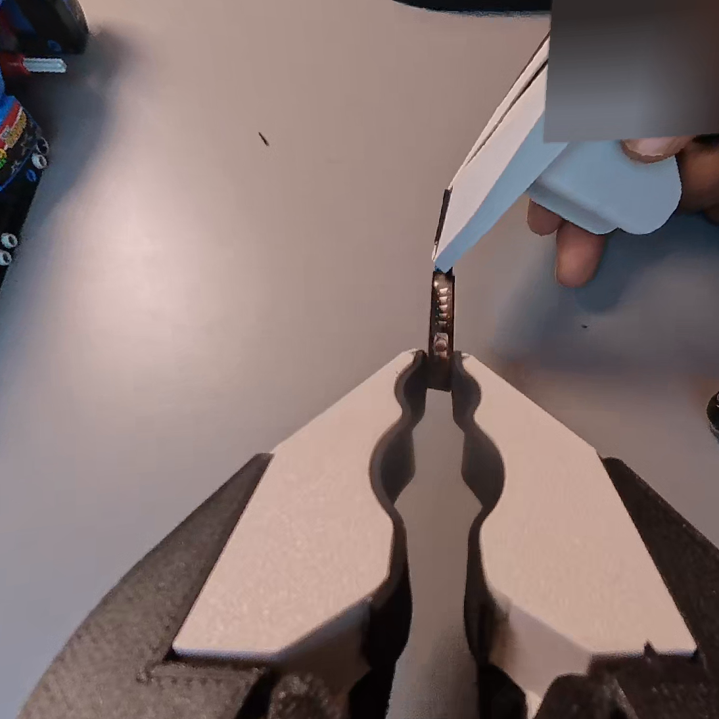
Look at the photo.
Q: Relative to the camera, is pixel (356, 616) farther off than pixel (261, 175)?
A: No
Q: How far apart, point to point, are pixel (261, 175) and pixel (191, 549)?
A: 0.192 m
Q: Tell me the distance from the camera to pixel (216, 555).
A: 0.078 m
Q: Tell me how far into the scene pixel (408, 73) sits, measured from the camera.
A: 0.258 m
Q: Between pixel (376, 501) and pixel (107, 72), how much farther out is the latter?
A: 0.194 m
Q: Estimate the true distance between pixel (356, 616) and pixel (408, 73).
A: 0.254 m
Q: How far does pixel (191, 549) lie from the point of view of this shot?
A: 0.080 m
